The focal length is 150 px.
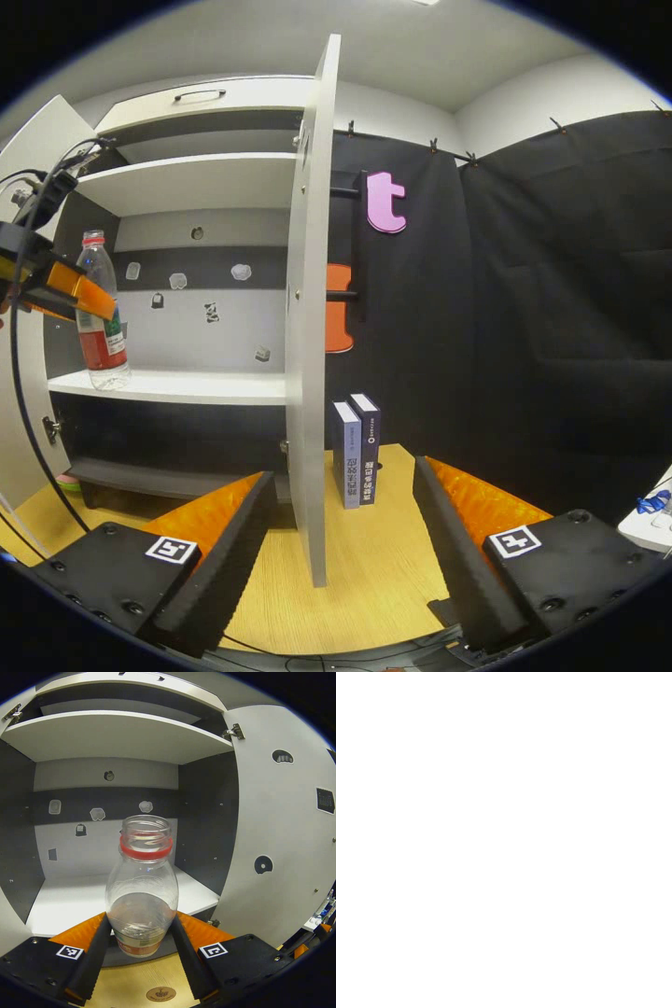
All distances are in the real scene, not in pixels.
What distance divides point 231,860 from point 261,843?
9.7 centimetres

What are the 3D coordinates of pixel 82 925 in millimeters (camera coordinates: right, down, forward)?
(-68, 83, 90)

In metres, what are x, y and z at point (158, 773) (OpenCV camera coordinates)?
(-0.026, -0.261, 0.473)

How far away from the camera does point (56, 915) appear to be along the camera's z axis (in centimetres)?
22.1

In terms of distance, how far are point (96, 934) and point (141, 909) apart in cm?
4.5

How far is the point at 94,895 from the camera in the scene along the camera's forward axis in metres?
0.334

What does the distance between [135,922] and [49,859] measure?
0.427 m

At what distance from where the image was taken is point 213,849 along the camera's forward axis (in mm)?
403

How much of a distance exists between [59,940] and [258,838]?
345 mm

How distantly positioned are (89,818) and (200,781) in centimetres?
36.2

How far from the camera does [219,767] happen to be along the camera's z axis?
1.121 ft

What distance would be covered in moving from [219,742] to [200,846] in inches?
13.32

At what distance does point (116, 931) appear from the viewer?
0.103m

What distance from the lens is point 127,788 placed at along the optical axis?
0.433 m

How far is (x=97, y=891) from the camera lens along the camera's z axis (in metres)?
0.359

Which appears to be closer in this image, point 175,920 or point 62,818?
point 175,920

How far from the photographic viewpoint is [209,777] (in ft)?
1.259

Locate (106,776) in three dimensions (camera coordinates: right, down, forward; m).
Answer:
(-0.179, -0.225, 0.389)

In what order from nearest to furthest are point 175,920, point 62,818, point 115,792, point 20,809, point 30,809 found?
1. point 175,920
2. point 20,809
3. point 30,809
4. point 62,818
5. point 115,792

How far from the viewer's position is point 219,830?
0.379 m

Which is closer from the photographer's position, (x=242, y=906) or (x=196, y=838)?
(x=242, y=906)

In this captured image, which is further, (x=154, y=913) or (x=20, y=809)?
(x=20, y=809)

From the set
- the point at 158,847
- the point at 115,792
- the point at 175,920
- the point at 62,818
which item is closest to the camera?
the point at 158,847
